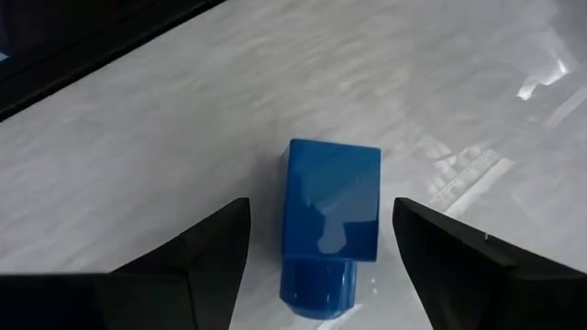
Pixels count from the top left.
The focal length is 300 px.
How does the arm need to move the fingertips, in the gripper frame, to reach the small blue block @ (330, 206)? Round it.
Travel 0.00 m to the right, 0.01 m up and 0.01 m back.
